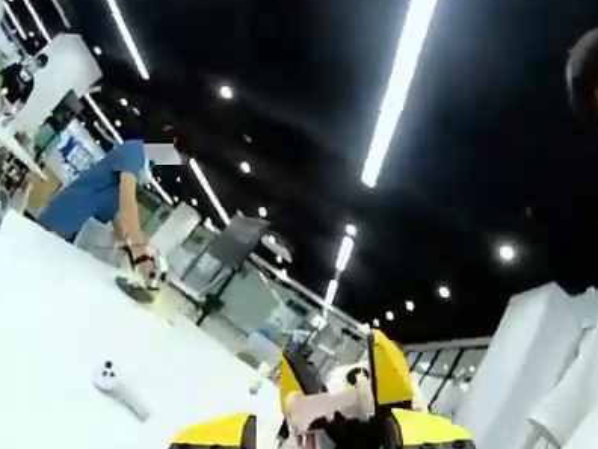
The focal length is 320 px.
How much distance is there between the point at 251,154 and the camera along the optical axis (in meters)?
4.48

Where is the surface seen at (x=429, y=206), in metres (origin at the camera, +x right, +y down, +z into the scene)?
(1.335, -0.210, 3.097)

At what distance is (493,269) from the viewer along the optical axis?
3.08 m

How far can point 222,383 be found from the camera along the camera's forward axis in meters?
1.00

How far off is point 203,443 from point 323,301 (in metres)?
5.76

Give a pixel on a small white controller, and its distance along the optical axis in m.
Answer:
[117, 389], 0.437 m

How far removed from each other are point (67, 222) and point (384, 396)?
1.58 metres

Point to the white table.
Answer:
(5,331)

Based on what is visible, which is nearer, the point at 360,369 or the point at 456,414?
the point at 360,369

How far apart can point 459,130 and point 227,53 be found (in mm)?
2436

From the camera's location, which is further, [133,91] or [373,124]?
[133,91]

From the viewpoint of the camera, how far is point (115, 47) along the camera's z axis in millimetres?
3895

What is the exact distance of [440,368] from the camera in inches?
168.17

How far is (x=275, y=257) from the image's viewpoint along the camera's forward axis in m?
5.94

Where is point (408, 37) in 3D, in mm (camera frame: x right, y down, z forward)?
(580, -1059, 1481)

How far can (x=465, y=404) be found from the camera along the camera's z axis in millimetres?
2246

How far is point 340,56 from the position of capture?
7.826 ft

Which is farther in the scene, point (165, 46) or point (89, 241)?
point (165, 46)

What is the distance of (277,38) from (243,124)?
1.56 metres
